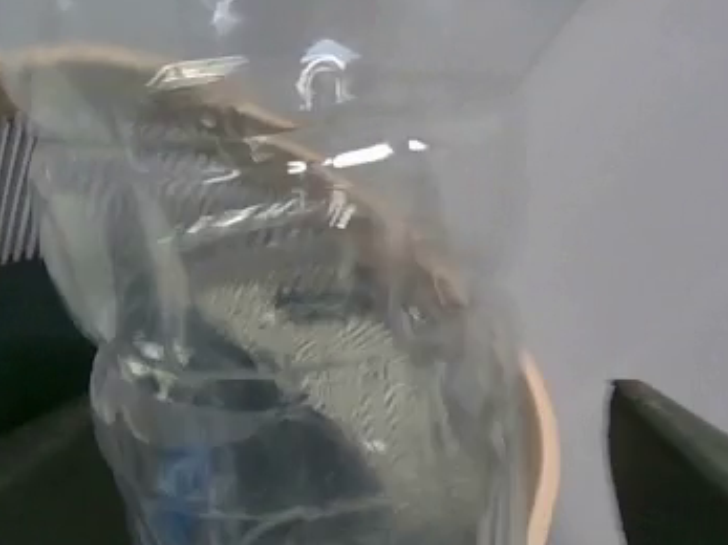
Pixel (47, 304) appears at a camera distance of 393 millimeters.
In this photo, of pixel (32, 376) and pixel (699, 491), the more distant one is pixel (32, 376).
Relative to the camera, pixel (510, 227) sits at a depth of 697 millimeters.
